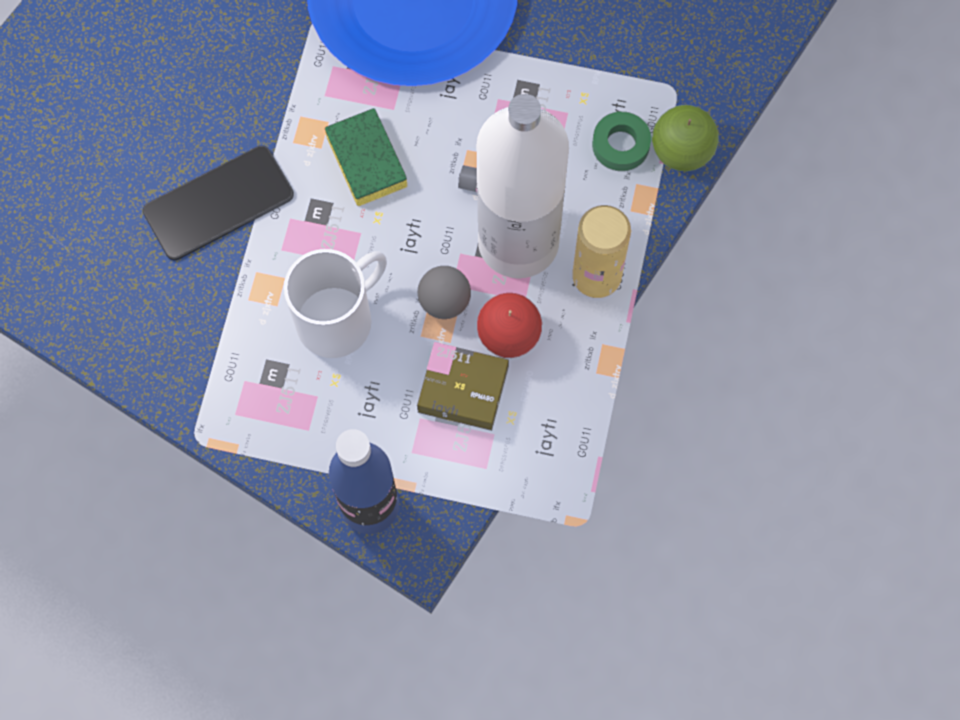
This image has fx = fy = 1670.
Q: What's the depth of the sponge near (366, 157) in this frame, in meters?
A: The sponge near (366, 157) sits about 1.81 meters away.
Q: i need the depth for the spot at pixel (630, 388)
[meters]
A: About 2.54 meters.
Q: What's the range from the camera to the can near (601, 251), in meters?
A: Depth: 1.66 meters.
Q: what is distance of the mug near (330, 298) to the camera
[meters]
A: Its depth is about 1.78 meters.
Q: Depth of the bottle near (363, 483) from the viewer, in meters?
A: 1.55 meters.
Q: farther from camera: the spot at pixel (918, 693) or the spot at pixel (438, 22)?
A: I'd go with the spot at pixel (918, 693).
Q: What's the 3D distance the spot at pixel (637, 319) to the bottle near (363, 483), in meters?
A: 1.09 meters
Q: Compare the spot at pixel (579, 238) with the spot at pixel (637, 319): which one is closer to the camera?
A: Looks like the spot at pixel (579, 238).
